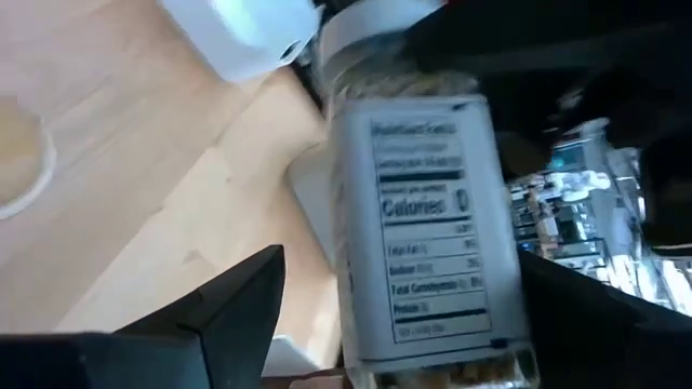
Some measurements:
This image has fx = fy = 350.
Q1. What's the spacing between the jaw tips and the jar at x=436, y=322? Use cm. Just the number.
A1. 3.2

